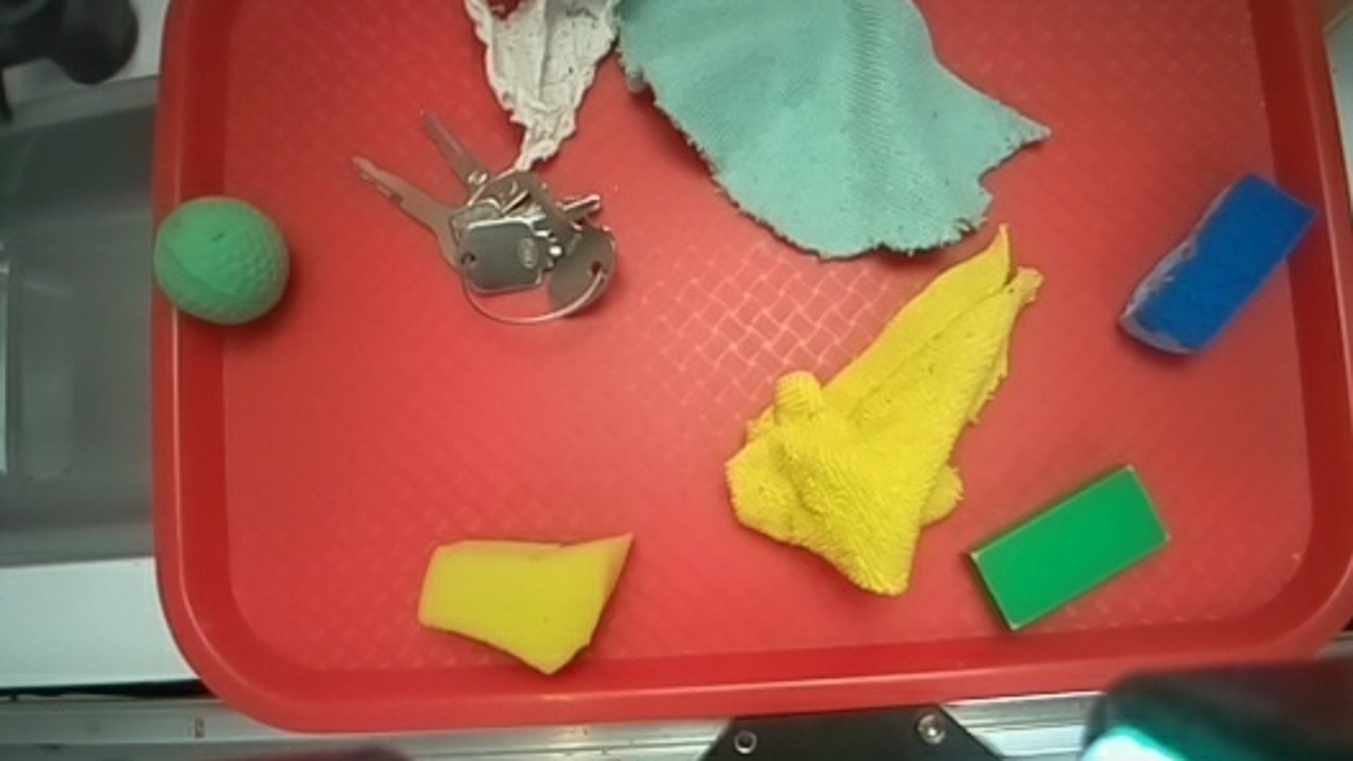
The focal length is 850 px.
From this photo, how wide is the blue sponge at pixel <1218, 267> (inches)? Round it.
about 1 inch
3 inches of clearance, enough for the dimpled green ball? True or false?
true
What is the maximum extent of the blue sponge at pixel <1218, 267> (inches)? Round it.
about 3 inches
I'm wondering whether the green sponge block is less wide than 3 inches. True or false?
true
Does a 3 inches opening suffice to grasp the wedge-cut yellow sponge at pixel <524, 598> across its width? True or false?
true
